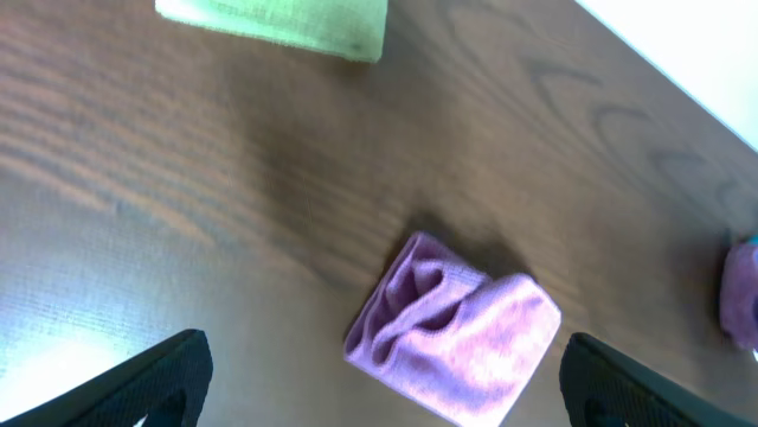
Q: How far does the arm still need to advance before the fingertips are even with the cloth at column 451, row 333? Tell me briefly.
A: Roughly 0.122 m ahead of the tips.
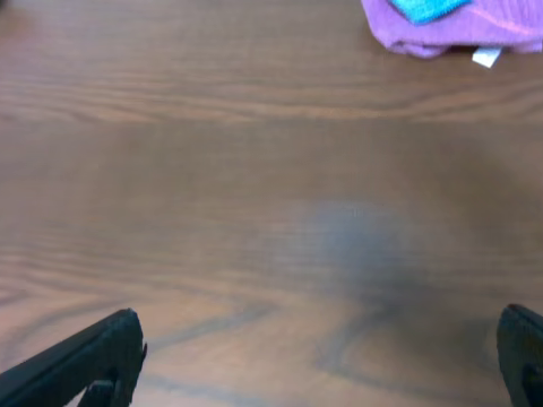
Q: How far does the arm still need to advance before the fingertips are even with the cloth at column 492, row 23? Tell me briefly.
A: Roughly 0.312 m ahead of the tips.
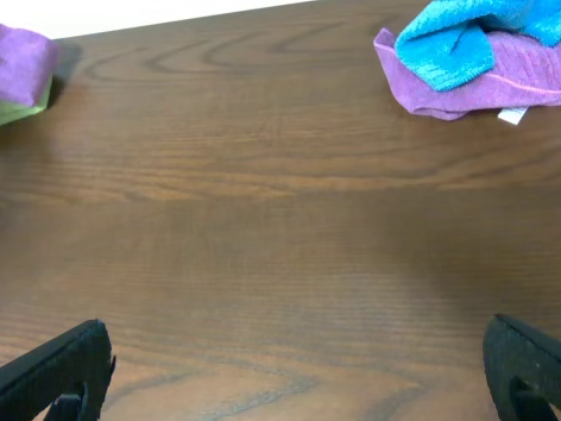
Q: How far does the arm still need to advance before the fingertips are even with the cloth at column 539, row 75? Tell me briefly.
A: Roughly 0.318 m ahead of the tips.
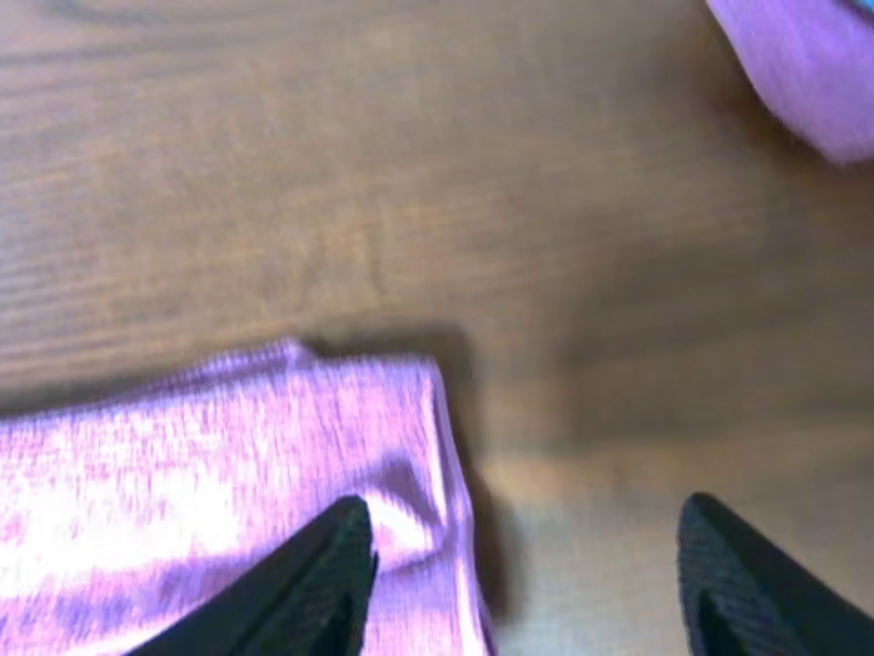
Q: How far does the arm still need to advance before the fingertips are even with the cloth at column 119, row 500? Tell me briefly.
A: Roughly 0.058 m ahead of the tips.
